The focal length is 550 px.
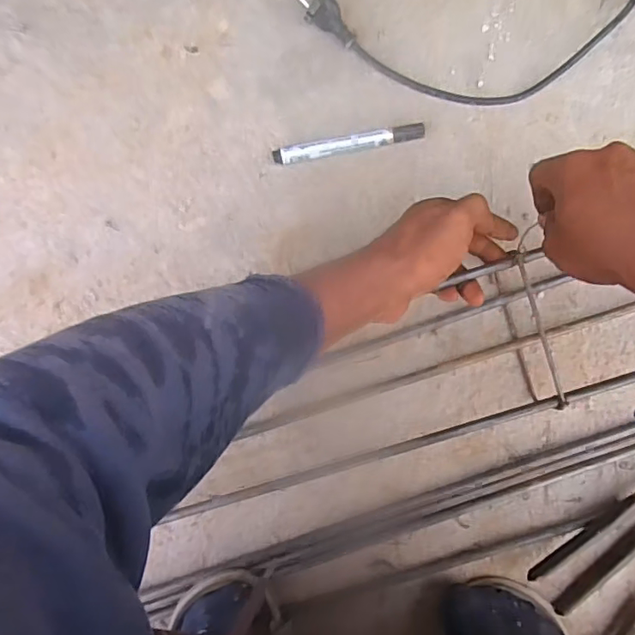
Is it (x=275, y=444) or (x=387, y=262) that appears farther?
(x=275, y=444)

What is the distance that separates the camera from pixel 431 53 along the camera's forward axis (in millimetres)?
529

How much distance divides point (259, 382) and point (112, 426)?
0.299 feet

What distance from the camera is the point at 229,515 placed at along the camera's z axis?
536 mm

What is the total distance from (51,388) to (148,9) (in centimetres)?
46.4

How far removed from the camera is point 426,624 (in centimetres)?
51.7

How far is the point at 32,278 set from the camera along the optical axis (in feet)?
1.81

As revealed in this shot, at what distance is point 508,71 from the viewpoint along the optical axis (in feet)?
1.72

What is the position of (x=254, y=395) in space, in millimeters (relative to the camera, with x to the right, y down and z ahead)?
(-34, 44, 306)

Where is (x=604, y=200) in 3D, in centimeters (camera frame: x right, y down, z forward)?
(18.3, -7.4, 33.8)

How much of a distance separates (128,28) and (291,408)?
15.54 inches

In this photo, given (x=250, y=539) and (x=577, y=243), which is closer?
(x=577, y=243)

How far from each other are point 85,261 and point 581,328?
48.3 cm

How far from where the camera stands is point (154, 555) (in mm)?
541

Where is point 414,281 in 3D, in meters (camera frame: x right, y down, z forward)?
(0.068, -0.024, 0.377)

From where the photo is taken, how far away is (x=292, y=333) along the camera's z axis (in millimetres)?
314

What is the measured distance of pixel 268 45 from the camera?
0.54 m

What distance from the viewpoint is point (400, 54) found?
0.53 metres

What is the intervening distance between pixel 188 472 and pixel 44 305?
1.124ft

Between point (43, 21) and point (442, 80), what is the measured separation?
38.5 centimetres

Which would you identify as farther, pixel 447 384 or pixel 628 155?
pixel 447 384
